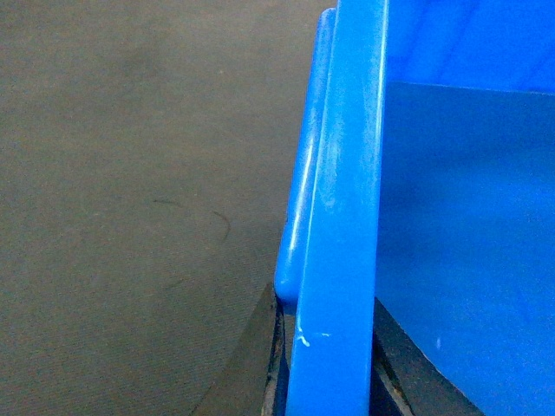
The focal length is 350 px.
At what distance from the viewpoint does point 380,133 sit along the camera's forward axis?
0.082 m

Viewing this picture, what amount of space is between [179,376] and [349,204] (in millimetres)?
253

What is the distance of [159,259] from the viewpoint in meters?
0.332

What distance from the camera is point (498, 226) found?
0.243 metres

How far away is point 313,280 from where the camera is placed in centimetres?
6.8

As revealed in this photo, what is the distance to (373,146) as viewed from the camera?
80 millimetres

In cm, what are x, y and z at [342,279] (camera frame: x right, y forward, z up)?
(1.1, 6.8, -1.2)

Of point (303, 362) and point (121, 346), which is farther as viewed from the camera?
point (121, 346)

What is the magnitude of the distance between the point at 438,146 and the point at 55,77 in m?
0.546

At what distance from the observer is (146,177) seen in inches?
15.69

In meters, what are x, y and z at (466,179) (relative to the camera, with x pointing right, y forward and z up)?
(0.132, 0.256, 0.027)

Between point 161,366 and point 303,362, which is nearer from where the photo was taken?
point 303,362

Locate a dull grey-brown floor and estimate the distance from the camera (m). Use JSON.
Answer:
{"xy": [130, 217], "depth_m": 0.363}

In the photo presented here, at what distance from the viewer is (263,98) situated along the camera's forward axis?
0.480 m

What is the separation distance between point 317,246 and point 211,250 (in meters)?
0.279

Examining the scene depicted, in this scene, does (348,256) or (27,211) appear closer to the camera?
(348,256)

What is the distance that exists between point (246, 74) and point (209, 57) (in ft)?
0.252

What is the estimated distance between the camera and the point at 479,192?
0.252 meters
